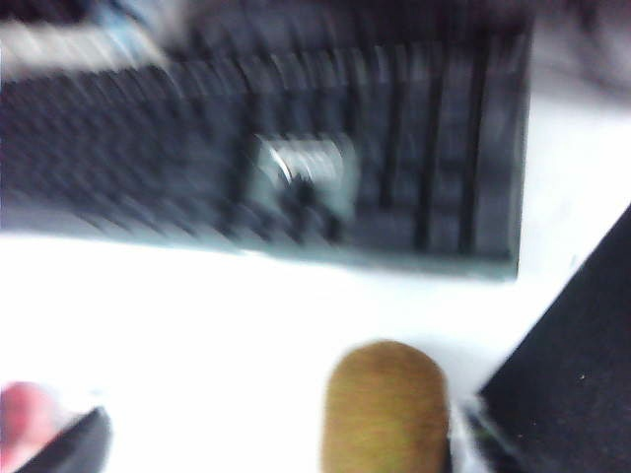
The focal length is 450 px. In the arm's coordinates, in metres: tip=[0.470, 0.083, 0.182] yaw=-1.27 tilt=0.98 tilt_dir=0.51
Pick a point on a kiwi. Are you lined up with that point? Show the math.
Kiwi: pixel (385, 406)
Where the gripper would land if lowered vertically: (370, 418)
Offset right in the image ≈ 0.007 m
Offset up in the image ≈ 0.004 m
Image right, in the arm's axes = (cos(yaw), sin(yaw)) = (cos(-1.27), sin(-1.27)) = (0.296, -0.955)
Image up, in the arm's axes = (-sin(yaw), cos(yaw)) = (0.955, 0.296)
Move = offset right · image right + offset up · image up = 0.007 · (0.296, -0.955) + 0.004 · (0.955, 0.296) = (0.006, -0.006) m
Target = tip + move = (0.470, 0.083) + (0.006, -0.006) = (0.476, 0.077) m
Length of the move = √(0.006² + (-0.006)²) = 0.008 m
Lined up (within 0.02 m)? 0.008 < 0.02, so yes
